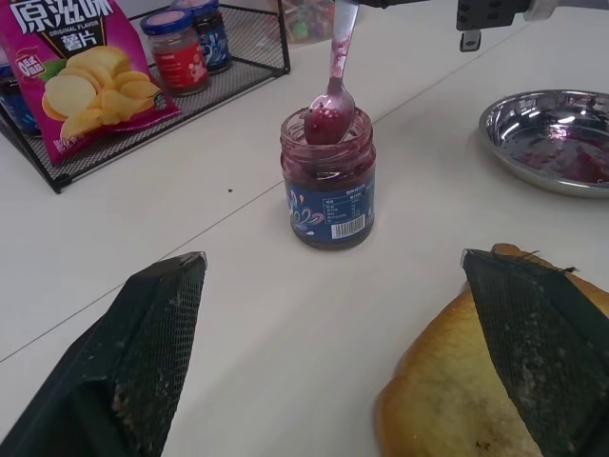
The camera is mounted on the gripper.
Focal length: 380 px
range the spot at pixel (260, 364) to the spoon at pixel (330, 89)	6.0 in
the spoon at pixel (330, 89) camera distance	8.1 in
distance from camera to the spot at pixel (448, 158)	12.3 in
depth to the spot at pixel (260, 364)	7.9 in
